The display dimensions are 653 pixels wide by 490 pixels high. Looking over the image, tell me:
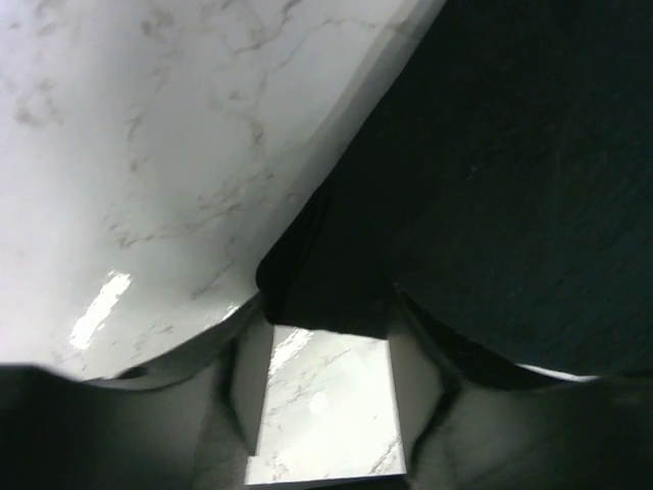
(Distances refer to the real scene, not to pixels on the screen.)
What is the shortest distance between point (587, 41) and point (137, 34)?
12.6 centimetres

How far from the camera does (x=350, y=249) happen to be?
147mm

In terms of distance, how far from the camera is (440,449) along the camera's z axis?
75mm

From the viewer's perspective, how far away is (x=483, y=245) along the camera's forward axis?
0.17 meters

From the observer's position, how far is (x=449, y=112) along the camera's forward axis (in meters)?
0.12

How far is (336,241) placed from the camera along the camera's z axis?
5.60 inches

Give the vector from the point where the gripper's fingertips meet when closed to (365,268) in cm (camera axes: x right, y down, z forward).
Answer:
(1.5, -1.0, 0.6)

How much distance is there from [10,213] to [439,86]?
0.392ft

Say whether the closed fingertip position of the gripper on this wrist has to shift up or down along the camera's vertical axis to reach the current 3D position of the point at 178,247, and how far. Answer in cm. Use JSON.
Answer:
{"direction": "up", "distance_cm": 1.8}

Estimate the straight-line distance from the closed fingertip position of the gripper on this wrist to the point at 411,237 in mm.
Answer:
39

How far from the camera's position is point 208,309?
0.14 meters

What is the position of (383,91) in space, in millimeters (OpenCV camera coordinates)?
(15, -45, 115)

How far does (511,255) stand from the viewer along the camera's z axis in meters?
0.18

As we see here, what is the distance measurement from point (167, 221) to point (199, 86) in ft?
0.13

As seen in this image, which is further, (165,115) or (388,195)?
(388,195)

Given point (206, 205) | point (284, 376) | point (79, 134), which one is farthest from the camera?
point (284, 376)

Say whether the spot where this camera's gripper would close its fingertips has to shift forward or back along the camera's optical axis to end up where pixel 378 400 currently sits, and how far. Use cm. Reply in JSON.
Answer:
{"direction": "forward", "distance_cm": 9.7}

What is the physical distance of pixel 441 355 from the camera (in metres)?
0.08

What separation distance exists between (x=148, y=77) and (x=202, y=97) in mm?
13

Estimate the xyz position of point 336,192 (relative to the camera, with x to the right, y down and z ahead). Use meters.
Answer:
(0.001, -0.018, 0.131)

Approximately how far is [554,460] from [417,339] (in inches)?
2.06

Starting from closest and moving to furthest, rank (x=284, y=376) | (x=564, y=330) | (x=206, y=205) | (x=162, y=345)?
(x=206, y=205)
(x=162, y=345)
(x=284, y=376)
(x=564, y=330)

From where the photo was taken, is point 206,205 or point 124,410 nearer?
point 124,410

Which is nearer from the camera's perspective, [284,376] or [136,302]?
[136,302]

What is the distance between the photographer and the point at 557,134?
0.14 meters

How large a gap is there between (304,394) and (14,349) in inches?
5.03

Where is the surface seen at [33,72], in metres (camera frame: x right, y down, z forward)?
(-0.062, -0.036, 0.082)
